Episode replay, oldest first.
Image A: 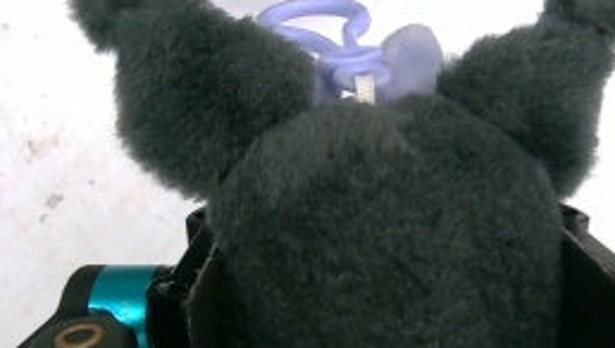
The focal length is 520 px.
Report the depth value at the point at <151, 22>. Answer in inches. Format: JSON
{"result_in": 2.8}

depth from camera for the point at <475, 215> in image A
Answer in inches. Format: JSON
{"result_in": 2.4}

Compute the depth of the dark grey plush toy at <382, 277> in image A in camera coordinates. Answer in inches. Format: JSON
{"result_in": 2.3}

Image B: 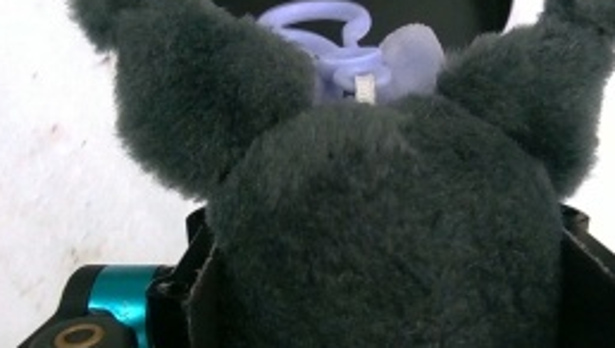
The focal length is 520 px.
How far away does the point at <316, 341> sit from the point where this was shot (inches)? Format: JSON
{"result_in": 2.3}

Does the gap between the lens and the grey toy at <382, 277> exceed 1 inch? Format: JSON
{"result": true}

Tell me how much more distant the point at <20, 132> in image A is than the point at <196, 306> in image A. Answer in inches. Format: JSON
{"result_in": 8.4}

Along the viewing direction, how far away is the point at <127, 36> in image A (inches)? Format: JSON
{"result_in": 2.8}

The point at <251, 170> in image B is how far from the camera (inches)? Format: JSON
{"result_in": 2.7}

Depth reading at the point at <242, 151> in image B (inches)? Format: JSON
{"result_in": 2.8}

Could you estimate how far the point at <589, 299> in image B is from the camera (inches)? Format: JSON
{"result_in": 2.7}

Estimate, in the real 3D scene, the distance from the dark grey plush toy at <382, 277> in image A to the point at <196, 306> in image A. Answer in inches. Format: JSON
{"result_in": 0.9}

